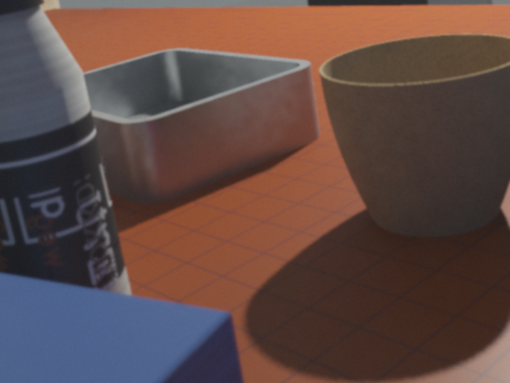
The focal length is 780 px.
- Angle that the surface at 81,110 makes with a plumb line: 1 degree
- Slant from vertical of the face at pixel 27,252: 0 degrees
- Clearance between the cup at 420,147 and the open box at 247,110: 7.2 cm
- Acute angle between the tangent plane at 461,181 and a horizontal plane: 75 degrees
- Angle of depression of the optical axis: 21 degrees
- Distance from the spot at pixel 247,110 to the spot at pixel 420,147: 13.3 cm
